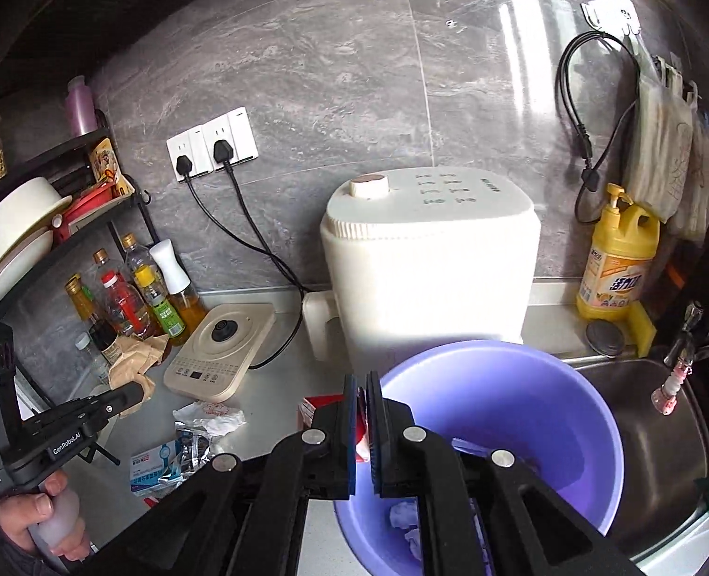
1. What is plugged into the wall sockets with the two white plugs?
The two plugs in the wall sockets are black, not white.
2. From this vantage point, how far off is the spot at pixel (533, 343)? Tell me briefly.
39.2 centimetres or so.
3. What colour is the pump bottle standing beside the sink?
The pump bottle beside the sink is yellow.
4. How far does the spot at pixel (409, 198) lie from the point of view of this shot? Tell me briefly.
Around 24.0 centimetres.
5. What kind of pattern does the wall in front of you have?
Grey marble-like veining
6. Distance from the spot at pixel (155, 417) to the purple bin seen at (566, 406)? Tell me briefly.
Straight line: 57.4 centimetres.
